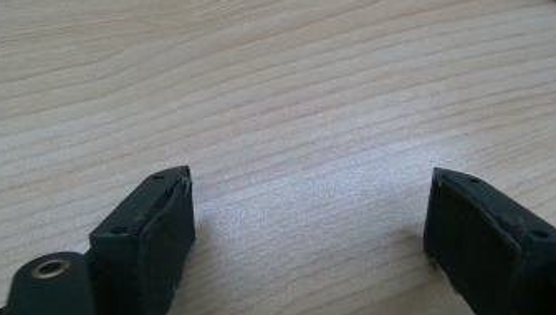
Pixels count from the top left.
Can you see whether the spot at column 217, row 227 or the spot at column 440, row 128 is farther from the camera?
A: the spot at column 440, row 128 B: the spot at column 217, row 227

A

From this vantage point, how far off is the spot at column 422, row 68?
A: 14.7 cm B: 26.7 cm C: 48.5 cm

A

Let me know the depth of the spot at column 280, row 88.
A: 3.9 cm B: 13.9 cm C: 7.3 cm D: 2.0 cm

B

